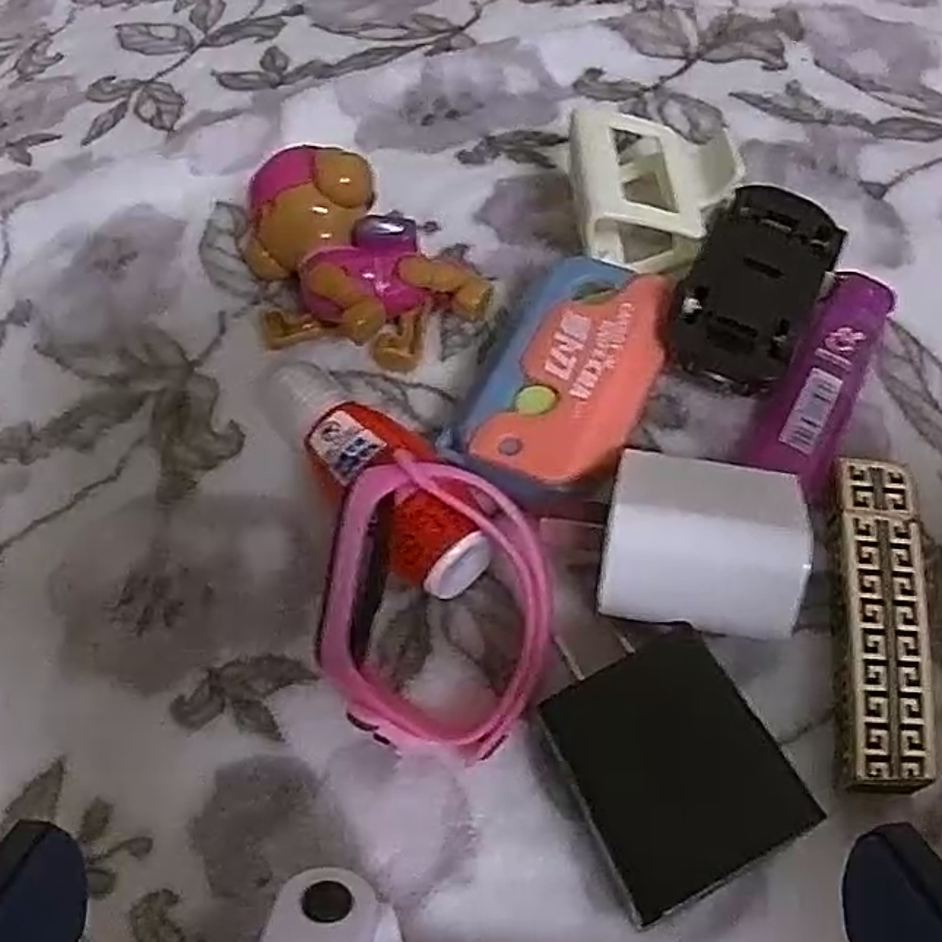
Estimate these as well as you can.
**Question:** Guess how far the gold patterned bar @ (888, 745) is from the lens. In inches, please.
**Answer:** 7.0 inches

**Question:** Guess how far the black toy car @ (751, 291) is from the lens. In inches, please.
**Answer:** 8.4 inches

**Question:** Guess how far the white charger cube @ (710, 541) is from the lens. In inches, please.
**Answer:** 7.0 inches

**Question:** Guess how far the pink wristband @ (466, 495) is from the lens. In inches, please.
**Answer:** 7.6 inches

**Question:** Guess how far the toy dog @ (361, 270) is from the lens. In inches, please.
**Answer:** 9.2 inches

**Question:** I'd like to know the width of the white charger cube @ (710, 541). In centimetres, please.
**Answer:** 4.3 centimetres

